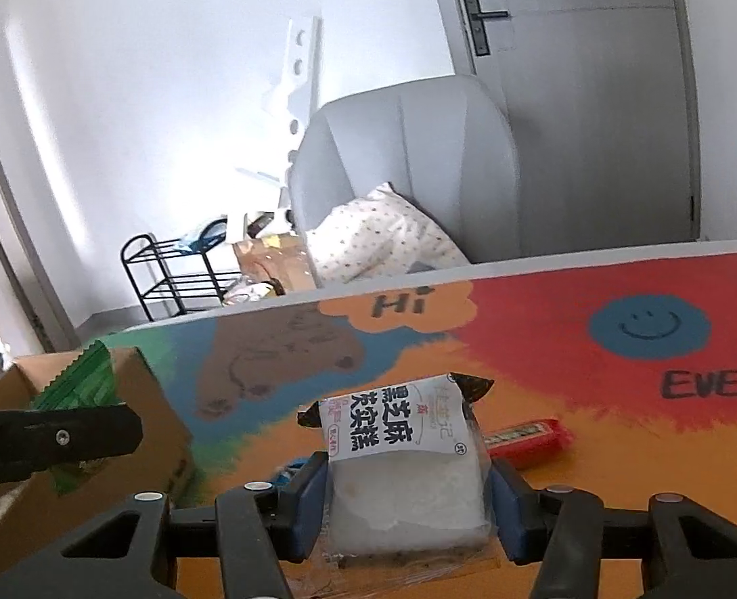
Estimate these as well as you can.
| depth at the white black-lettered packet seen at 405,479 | 12 centimetres |
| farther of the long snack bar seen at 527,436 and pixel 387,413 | The long snack bar seen at 527,436 |
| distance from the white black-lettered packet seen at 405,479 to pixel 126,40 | 241 centimetres |
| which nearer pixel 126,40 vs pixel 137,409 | Pixel 137,409 |
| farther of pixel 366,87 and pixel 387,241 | Pixel 366,87 |
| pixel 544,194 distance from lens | 179 centimetres |
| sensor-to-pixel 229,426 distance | 36 centimetres |
